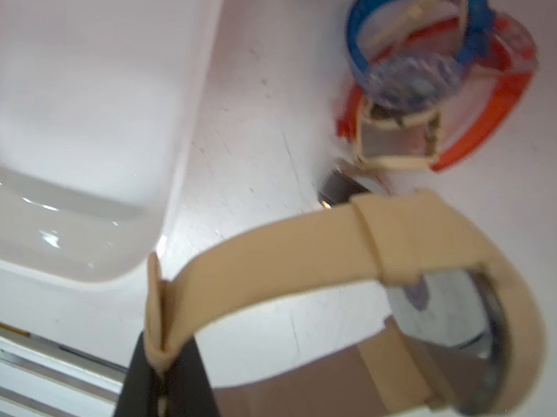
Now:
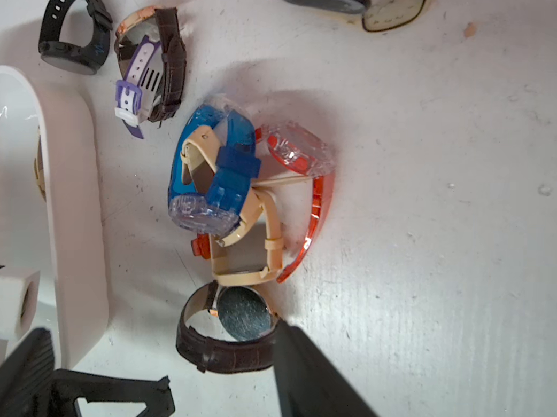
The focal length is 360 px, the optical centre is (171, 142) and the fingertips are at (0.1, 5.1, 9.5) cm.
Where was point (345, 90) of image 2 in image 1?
[529, 6]
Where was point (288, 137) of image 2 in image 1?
[517, 25]
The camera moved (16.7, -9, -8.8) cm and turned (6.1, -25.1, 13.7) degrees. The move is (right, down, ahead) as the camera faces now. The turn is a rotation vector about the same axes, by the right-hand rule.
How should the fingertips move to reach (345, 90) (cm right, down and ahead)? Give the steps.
In image 1: (529, 6)
Lens distortion: small
With the camera's turn undone = (529, 6) rotated by (-6.1, 25.1, -13.7) degrees = (969, -225)
Shift in x = 969 − 345 = 624 px
Pixels from centre = 969 − 171 = 798 px
Depth = (focal length × move right − pixels from centre × move ahead) ÷ shift = (360 × 16.7 − 798 × (-8.8)) ÷ 624 = (6012 − (-7022.4)) ÷ 624 = 13034.4 ÷ 624 = 20.9 cm
Right of the camera ≈ 10.1 cm
Down from the camera ≈ -2.8 cm
Offset = (right, down, depth) − fingertips = (10.1, -2.8, 20.9) − (0.1, 5.1, 9.5) = (10.0, -7.9, 11.4) cm
Between the fingers? no
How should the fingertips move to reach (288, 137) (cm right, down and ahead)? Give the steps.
In image 1: (517, 25)
Lens distortion: small
With the camera's turn undone = (517, 25) rotated by (-6.1, 25.1, -13.7) degrees = (949, -183)
Shift in x = 949 − 288 = 661 px
Pixels from centre = 949 − 171 = 778 px
Depth = (focal length × move right − pixels from centre × move ahead) ÷ shift = (360 × 16.7 − 778 × (-8.8)) ÷ 661 = (6012 − (-6846.4)) ÷ 661 = 12858.4 ÷ 661 = 19.5 cm
Right of the camera = (x − centre x) × depth ÷ focal length = (288 − 171) × 19.5 ÷ 360 = 6.3 cm
Down from the camera = (y − centre y) × depth ÷ focal length = (137 − 142) × 19.5 ÷ 360 = -0.3 cm
Offset = (right, down, depth) − fingertips = (6.3, -0.3, 19.5) − (0.1, 5.1, 9.5) = (6.2, -5.4, 10.0) cm
Between the fingers? no
